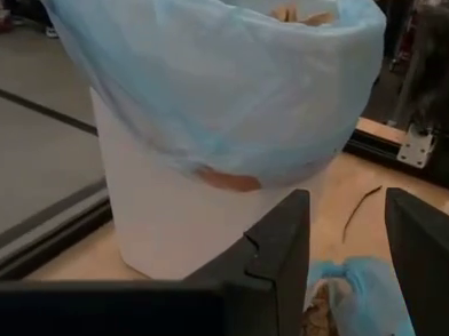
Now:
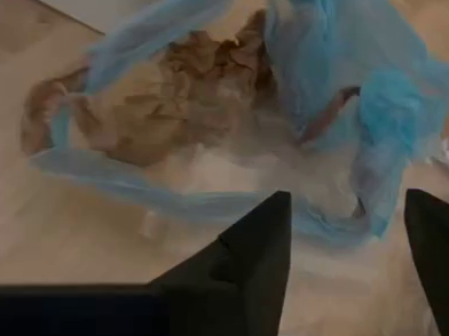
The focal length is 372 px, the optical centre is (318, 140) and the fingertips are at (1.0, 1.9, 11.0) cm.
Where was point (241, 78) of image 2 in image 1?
out of view
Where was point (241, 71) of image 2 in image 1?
[318, 331]
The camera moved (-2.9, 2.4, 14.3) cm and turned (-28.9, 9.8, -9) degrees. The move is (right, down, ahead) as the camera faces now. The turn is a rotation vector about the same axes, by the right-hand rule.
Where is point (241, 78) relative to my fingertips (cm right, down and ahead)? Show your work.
Same point in image 1: out of view, so can't triangulate
Depth by eye ≈ 21.9 cm
Right of the camera = (x − centre x) × depth / focal length = (241 − 318) × 21.9 / 372 = -4.5 cm
Down from the camera = (y − centre y) × depth / focal length = (78 − 140) × 21.9 / 372 = -3.6 cm
Offset = (right, down, depth) − fingertips = (-4.5, -3.6, 21.9) − (1.0, 1.9, 11.0) = (-5.5, -5.5, 10.9) cm
Between the fingers? no
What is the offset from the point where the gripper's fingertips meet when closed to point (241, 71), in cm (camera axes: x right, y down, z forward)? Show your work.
Same point in image 1: (318, 331)
Lens distortion: too large to triangulate
Depth by eye ≈ 21.9 cm
Right of the camera = (x − centre x) × depth / focal length = (241 − 318) × 21.9 / 372 = -4.5 cm
Down from the camera = (y − centre y) × depth / focal length = (71 − 140) × 21.9 / 372 = -4.1 cm
Offset = (right, down, depth) − fingertips = (-4.5, -4.1, 21.9) − (1.0, 1.9, 11.0) = (-5.5, -6.0, 10.9) cm
Between the fingers? no
